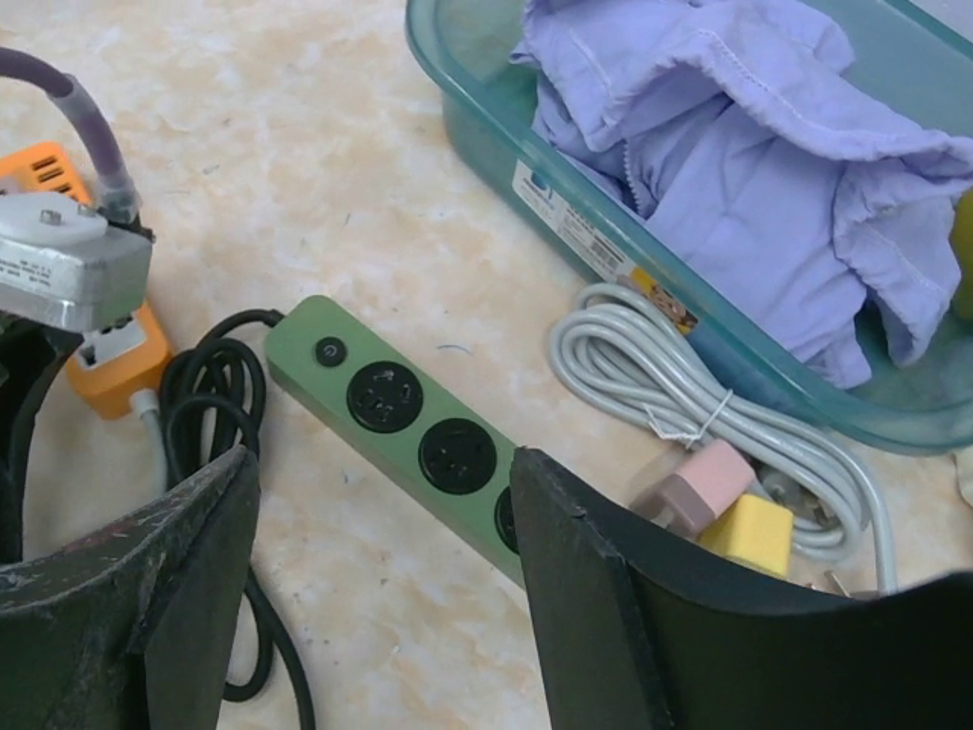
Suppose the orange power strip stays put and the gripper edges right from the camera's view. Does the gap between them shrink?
No
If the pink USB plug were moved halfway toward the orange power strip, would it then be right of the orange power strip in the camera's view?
Yes
